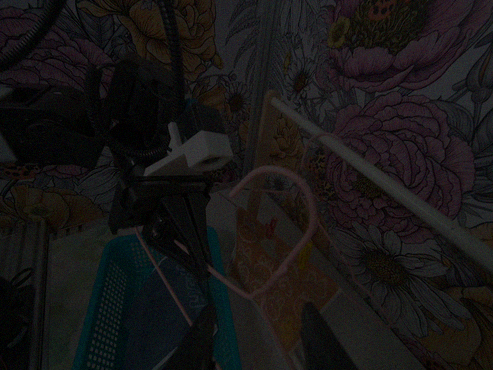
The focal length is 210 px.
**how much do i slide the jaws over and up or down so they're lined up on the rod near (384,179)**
12.8 cm to the right, 0.5 cm up

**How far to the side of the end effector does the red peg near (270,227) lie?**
2.1 cm to the right

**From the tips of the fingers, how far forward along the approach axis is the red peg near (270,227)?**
28.1 cm

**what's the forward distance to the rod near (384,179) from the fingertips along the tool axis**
13.4 cm

